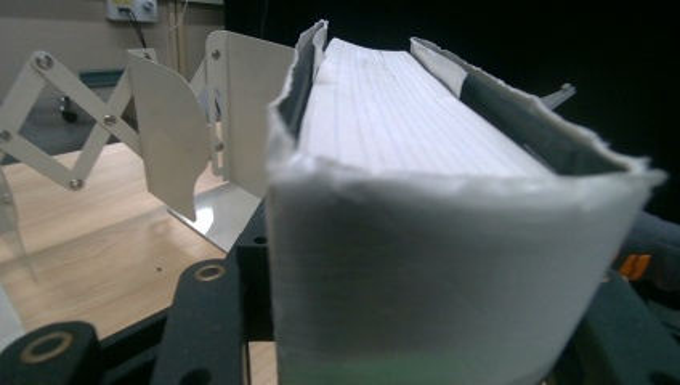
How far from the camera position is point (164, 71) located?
0.852ft

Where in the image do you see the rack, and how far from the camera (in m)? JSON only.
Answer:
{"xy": [151, 121], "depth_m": 0.294}

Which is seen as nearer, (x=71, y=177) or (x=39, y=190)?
(x=71, y=177)

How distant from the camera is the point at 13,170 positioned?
371mm

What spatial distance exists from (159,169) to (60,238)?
10.0 cm

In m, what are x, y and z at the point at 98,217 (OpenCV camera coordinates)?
(-0.230, 0.023, 0.329)

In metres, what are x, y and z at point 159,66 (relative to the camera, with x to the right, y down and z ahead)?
(-0.136, -0.095, 0.261)

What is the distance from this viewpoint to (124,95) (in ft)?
0.958

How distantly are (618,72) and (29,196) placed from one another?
83.1 cm

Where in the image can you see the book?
(448,241)

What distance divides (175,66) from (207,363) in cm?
182.1

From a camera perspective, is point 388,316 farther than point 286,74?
No

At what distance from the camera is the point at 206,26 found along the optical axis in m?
1.630

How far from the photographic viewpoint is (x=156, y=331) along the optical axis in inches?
2.66

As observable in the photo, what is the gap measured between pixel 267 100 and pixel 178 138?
0.311 ft

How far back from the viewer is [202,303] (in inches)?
2.47

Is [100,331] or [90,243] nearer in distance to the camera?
[100,331]

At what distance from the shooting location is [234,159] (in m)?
0.399

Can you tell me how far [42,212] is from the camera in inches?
12.66
